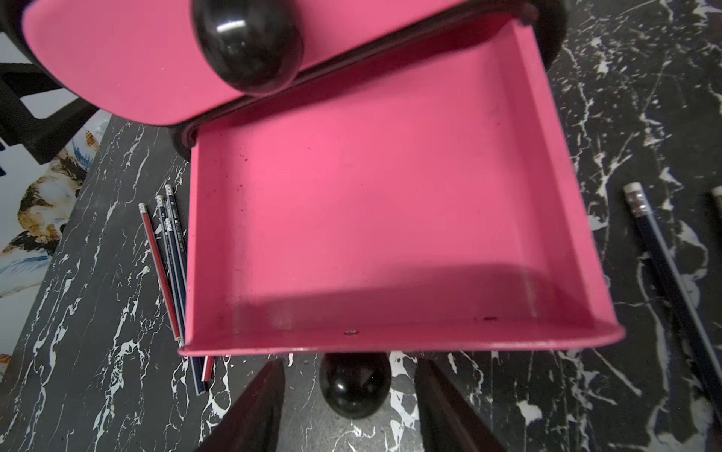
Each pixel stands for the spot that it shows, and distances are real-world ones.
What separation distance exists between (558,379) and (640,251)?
0.083 metres

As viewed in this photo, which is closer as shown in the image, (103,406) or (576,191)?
(576,191)

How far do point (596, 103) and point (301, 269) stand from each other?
226mm

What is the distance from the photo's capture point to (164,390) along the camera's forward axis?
0.781 feet

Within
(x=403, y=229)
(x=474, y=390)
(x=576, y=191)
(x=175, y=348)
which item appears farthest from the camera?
(x=175, y=348)

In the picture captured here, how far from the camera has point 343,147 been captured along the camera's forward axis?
0.139 m

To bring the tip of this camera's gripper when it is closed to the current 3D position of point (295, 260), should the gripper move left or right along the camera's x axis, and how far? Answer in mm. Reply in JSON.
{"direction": "left", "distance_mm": 31}

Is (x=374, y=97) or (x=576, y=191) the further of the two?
(x=374, y=97)

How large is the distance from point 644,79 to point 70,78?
322mm

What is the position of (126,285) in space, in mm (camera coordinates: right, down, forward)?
(-269, 63, 304)

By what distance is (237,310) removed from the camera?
5.72 inches

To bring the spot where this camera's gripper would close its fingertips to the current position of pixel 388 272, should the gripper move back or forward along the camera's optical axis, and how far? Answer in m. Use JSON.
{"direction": "forward", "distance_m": 0.028}

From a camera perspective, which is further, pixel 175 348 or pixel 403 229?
pixel 175 348

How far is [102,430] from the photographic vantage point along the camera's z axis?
25.2cm

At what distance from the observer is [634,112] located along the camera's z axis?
0.166 m

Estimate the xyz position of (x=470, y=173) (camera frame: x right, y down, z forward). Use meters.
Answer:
(0.056, -0.024, 0.116)

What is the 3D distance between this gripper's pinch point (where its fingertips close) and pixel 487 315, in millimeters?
62

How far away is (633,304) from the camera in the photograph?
14.0 cm

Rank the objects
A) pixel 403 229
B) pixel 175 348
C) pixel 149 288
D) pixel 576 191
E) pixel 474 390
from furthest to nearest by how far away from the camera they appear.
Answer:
1. pixel 149 288
2. pixel 175 348
3. pixel 474 390
4. pixel 403 229
5. pixel 576 191

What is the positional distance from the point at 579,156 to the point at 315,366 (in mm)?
232

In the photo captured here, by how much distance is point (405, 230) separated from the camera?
0.403 ft

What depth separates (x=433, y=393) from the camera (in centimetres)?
8.3

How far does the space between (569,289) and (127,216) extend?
461mm

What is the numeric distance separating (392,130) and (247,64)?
0.075 metres

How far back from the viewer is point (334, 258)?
0.132 m

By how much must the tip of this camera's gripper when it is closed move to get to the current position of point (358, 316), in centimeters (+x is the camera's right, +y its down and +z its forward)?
(0.3, -1.0, 2.9)

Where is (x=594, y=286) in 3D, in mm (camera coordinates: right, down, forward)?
(76, 17, 78)
